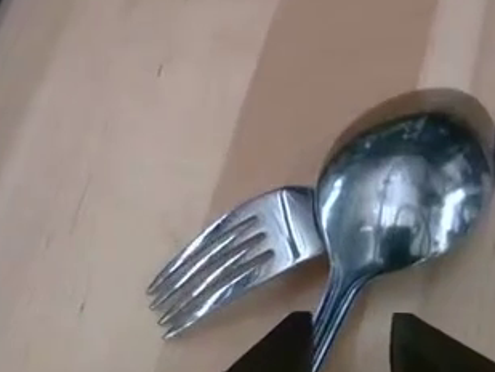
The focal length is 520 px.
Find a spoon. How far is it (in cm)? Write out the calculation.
Location: (407, 194)
Opposite edges: (327, 163), (418, 262)
Size in the image = √((418 − 327)² + (262 − 163)²) = 134 px
Physical size ≈ 3.0 cm
Distance from the camera = focal length × physical size / size in the image = 520 × 3.0 / 134 = 11.6 cm
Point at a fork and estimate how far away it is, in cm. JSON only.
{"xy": [236, 250], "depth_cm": 12.8}
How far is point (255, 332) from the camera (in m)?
0.130
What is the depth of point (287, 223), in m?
0.125
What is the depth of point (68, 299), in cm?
14.1
